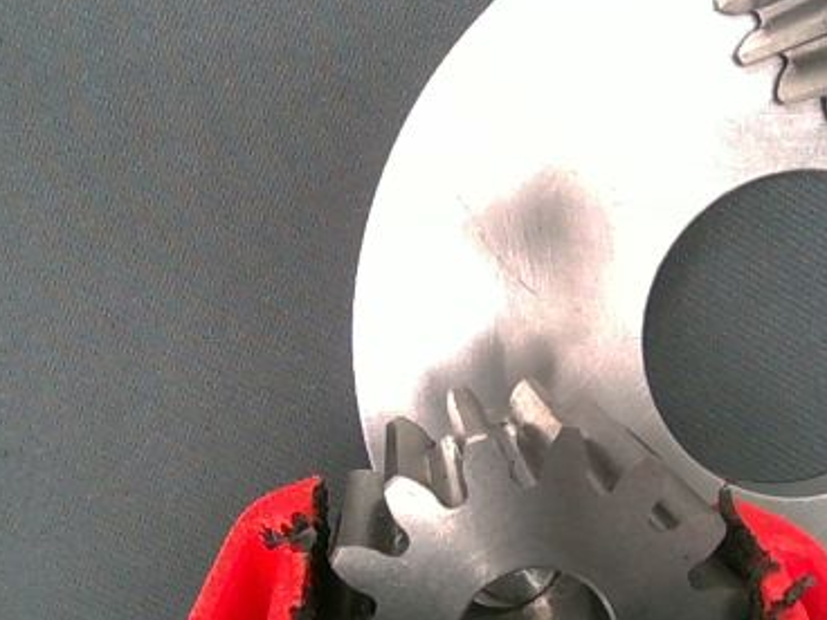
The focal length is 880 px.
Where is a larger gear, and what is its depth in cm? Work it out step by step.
Position in the image: (524, 551)
Opposite edges: (374, 611), (744, 611)
Span in the image = 744 - 374 = 370 px
Physical span ~ 3.5 cm
Distance = focal length * physical span / span in the image = 880 * 3.5 / 370 = 8.3 cm
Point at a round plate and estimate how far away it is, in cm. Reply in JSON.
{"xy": [589, 117], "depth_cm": 13.5}
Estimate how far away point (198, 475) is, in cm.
14.4
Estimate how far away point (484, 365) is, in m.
0.139
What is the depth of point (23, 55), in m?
0.135
